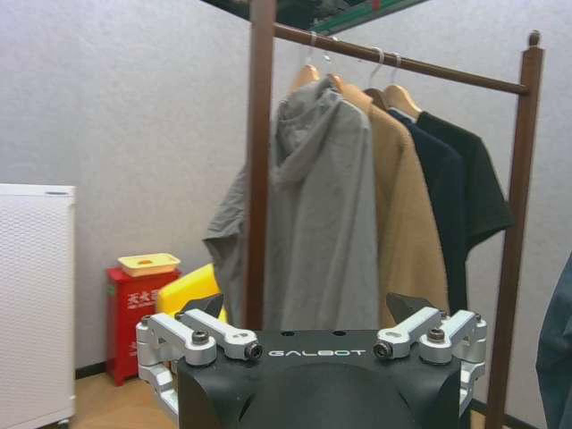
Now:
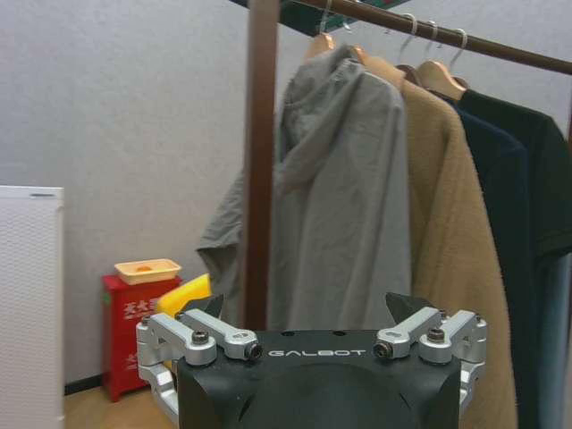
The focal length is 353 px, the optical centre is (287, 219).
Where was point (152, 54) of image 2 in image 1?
[152, 61]
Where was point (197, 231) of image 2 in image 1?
[194, 227]
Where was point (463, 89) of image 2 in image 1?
[419, 110]
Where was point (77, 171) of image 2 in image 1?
[83, 171]
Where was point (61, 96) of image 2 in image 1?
[68, 100]
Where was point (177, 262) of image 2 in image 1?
[176, 256]
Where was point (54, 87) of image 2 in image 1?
[62, 92]
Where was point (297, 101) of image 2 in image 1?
[290, 118]
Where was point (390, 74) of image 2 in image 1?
[361, 101]
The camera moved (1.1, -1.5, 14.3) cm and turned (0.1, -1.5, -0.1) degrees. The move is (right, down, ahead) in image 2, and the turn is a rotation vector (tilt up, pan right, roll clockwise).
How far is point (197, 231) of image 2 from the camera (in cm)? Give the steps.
In image 1: (194, 227)
Lens distortion: small
Without the rotation = (194, 227) rotated by (-0.1, 1.5, 0.1) degrees = (204, 227)
Parallax in x = 204 − 197 = 7 px, too small to triangulate
Depth by eye ≈ 210.5 cm
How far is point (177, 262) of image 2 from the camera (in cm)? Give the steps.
In image 1: (176, 256)
Lens distortion: small
Without the rotation = (176, 256) rotated by (-0.1, 1.5, 0.1) degrees = (186, 256)
Parallax in x = 186 − 177 = 9 px, too small to triangulate
Depth by eye ≈ 203.7 cm
